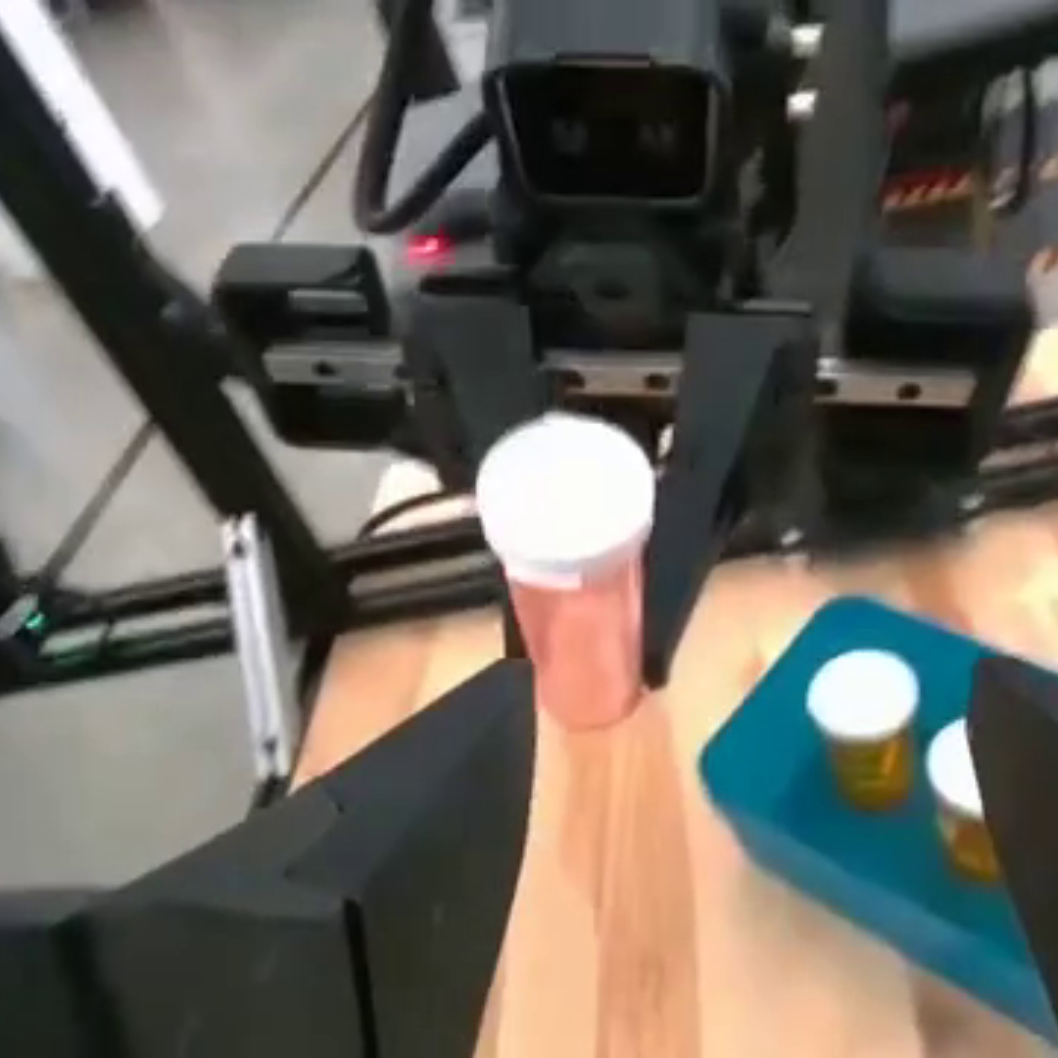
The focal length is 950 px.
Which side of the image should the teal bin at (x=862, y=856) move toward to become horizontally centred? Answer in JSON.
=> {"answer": "left"}
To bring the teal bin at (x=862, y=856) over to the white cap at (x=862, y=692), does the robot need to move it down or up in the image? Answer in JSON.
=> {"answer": "up"}
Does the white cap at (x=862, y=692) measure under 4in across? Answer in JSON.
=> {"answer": true}
